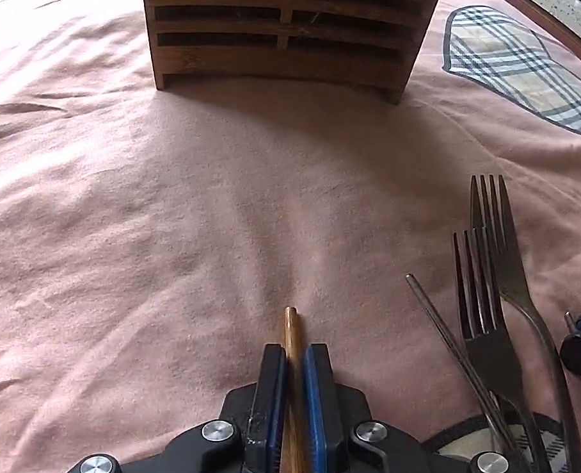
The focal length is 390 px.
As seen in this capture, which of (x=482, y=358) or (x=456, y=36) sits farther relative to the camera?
(x=456, y=36)

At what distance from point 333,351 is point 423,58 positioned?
223 mm

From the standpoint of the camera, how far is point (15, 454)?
88 mm

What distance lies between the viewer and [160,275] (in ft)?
0.440

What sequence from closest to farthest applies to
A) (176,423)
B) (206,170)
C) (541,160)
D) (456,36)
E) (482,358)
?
(176,423), (482,358), (206,170), (541,160), (456,36)

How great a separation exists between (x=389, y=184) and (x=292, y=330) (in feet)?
0.270

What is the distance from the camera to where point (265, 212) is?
155 mm

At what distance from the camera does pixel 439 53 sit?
0.261 m

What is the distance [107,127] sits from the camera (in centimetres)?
17.4

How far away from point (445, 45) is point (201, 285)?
26.6 cm

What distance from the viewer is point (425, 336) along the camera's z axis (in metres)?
0.132

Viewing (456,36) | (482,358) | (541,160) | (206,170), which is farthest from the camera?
(456,36)

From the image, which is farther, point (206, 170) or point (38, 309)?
point (206, 170)

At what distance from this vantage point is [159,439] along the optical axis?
0.334ft

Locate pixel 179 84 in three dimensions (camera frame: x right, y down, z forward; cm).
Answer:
(-6.0, -8.3, 19.9)

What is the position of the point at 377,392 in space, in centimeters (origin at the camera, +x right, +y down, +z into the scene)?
(2.8, 5.0, 12.0)

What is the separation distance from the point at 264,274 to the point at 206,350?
0.112 ft

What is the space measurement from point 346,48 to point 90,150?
0.136m

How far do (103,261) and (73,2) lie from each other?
0.895 feet

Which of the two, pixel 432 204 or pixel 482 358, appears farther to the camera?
pixel 432 204

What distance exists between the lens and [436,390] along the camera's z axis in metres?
0.121

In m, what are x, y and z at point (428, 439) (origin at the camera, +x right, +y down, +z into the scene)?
(0.045, 0.066, 0.112)

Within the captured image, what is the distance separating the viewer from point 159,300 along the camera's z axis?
0.129m
